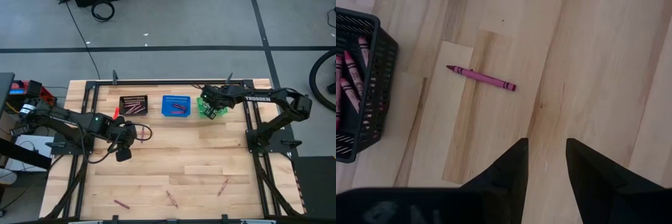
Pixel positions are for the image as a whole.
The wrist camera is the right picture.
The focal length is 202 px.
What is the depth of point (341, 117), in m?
0.258
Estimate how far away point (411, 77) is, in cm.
25.8
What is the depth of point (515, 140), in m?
0.260
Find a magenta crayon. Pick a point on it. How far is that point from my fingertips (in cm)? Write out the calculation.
Where the fingertips would meet: pixel (551, 149), depth ≈ 11.0 cm
Magenta crayon: pixel (481, 77), depth ≈ 25.3 cm
Forward = object depth - fingertip depth = 25.3 - 11.0 = 14.3 cm
Right of the fingertips ≈ -7.4 cm
Down from the fingertips ≈ -6.4 cm
Total distance = √(forward² + right² + down²) = √(14.3² + (-7.4)² + (-6.4)²) = 17.3 cm
